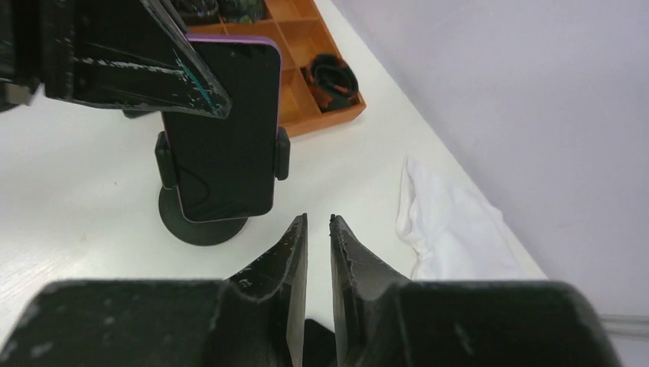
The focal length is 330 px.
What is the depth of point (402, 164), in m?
0.583
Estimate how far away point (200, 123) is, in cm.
20.7
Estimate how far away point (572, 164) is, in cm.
51.6
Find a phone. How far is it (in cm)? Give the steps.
Location: (222, 148)
Opposite edges: (164, 126), (277, 132)
Size in the image = √((277 - 164)² + (132 - 126)²) = 113 px
True size ≈ 7.0 cm
Distance = focal length × true size / size in the image = 330 × 7.0 / 113 = 20.4 cm
